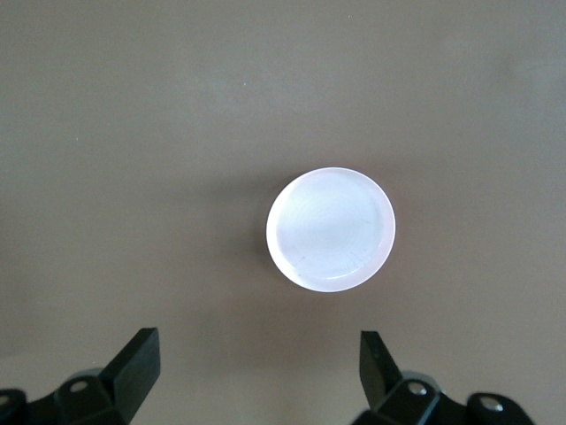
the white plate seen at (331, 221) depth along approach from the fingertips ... 33.8 centimeters.
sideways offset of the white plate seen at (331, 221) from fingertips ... Right 8.1 centimeters.
